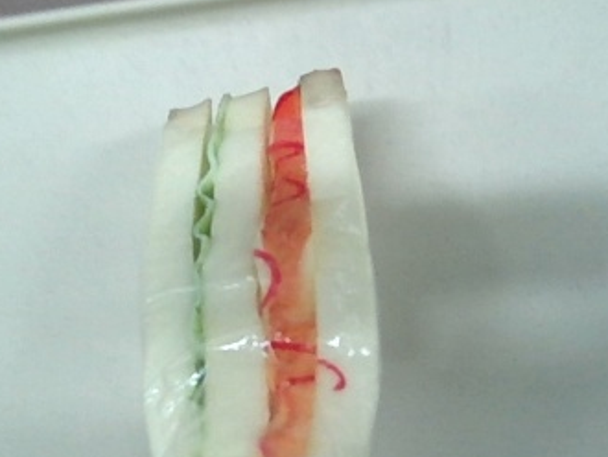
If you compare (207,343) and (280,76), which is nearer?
(207,343)

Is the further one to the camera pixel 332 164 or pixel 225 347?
pixel 332 164

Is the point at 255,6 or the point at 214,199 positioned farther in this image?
the point at 255,6

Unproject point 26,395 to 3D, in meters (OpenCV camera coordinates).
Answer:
(-0.101, 0.061, 0.258)

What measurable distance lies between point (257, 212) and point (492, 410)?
138 millimetres

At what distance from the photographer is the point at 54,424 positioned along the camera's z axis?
25.9cm

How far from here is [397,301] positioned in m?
0.241

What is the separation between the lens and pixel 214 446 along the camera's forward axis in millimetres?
129

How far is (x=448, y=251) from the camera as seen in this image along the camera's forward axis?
9.33 inches

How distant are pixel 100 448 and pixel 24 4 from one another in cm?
15.5

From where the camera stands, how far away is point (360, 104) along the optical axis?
232 millimetres

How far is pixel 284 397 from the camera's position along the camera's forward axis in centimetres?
13.3

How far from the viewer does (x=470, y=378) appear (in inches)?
9.64

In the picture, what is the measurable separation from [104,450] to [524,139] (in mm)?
185

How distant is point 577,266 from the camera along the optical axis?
236 mm

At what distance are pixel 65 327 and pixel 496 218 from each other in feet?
0.503

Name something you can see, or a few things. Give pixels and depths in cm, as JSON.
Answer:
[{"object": "sandwich", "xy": [260, 387], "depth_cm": 13.3}, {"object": "tray", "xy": [607, 314], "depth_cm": 23.8}]

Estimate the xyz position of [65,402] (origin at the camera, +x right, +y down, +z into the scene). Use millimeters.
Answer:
(-87, 64, 257)
